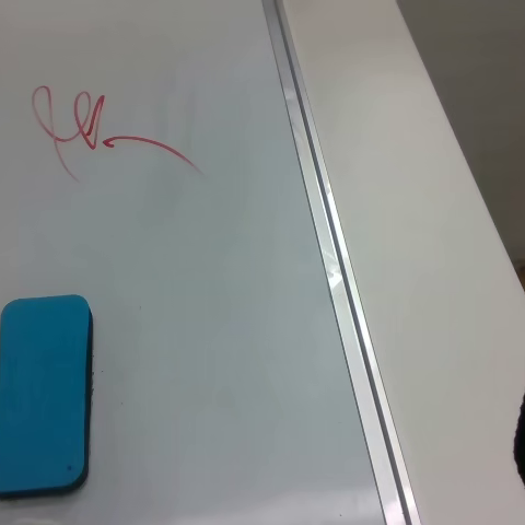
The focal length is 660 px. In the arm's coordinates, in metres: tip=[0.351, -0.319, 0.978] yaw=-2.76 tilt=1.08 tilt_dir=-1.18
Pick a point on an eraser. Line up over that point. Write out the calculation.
Eraser: at (38, 395)
Spot straight below the gripper: below the image
Gap right in the image ≈ -0.119 m
Gap up in the image ≈ 0.137 m
Image right, in the arm's axes = (cos(yaw), sin(yaw)) = (cos(-2.76), sin(-2.76)) = (-0.928, -0.372)
Image up, in the arm's axes = (-sin(yaw), cos(yaw)) = (0.372, -0.928)
Move = gap right × image right + gap up × image up = -0.119 × (-0.928, -0.372) + 0.137 × (0.372, -0.928) = (0.161, -0.083) m
Goal = tip + move = (0.351, -0.319) + (0.161, -0.083) = (0.512, -0.402) m
Length of the move = √(0.161² + (-0.083)²) = 0.181 m
Lined up before the move (within 0.02 m)? 0.181 ≥ 0.02, so no
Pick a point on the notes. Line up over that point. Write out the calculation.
Notes: at (92, 131)
Spot straight below the gripper: below the image
Gap right in the image ≈ -0.115 m
Gap up in the image ≈ 0.369 m
Image right, in the arm's axes = (cos(yaw), sin(yaw)) = (cos(-2.76), sin(-2.76)) = (-0.928, -0.372)
Image up, in the arm's axes = (-sin(yaw), cos(yaw)) = (0.372, -0.928)
Move = gap right × image right + gap up × image up = -0.115 × (-0.928, -0.372) + 0.369 × (0.372, -0.928) = (0.244, -0.300) m
Goal = tip + move = (0.351, -0.319) + (0.244, -0.300) = (0.595, -0.619) m
Length of the move = √(0.244² + (-0.300)²) = 0.387 m
Lined up before the move (within 0.02 m)? 0.387 ≥ 0.02, so no
